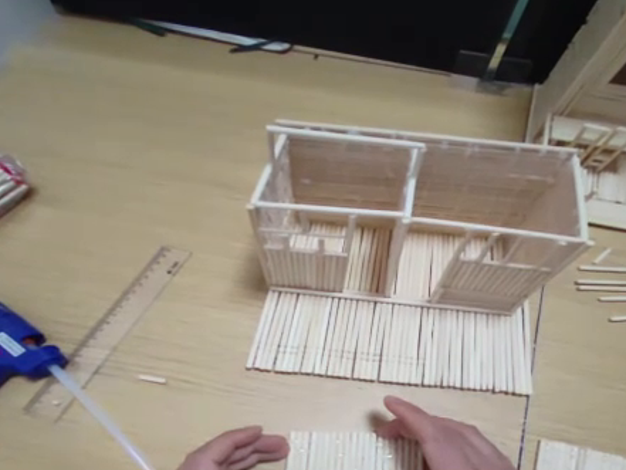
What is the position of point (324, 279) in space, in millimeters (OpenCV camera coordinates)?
(10, 45, 357)

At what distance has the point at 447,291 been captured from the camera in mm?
335

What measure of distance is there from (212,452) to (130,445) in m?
0.092

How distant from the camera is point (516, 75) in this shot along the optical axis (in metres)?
0.574

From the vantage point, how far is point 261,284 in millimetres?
378

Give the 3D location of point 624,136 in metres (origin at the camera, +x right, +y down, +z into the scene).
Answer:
(0.271, -0.107, 0.438)

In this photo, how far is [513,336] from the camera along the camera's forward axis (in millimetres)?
335

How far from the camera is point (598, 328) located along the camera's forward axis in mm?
344

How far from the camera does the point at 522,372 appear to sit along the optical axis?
1.019 ft

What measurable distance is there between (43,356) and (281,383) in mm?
171

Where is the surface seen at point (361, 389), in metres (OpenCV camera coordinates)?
(0.036, 0.146, 0.303)

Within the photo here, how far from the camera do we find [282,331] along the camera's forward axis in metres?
0.336

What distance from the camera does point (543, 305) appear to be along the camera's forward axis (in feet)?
1.186

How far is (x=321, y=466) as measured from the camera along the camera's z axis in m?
0.256
